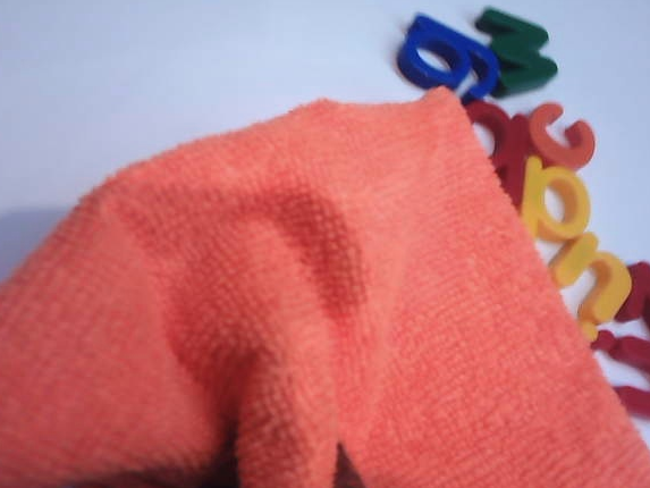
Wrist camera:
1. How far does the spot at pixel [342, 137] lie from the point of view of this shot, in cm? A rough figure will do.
11 centimetres
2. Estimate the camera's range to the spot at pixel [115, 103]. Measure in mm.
135 millimetres
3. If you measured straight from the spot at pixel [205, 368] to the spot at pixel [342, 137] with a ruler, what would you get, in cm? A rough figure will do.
5 centimetres
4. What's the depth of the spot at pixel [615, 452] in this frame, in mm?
112 millimetres
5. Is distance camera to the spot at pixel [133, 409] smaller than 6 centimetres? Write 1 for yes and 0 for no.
0
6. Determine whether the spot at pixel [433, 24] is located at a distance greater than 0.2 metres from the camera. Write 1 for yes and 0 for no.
0
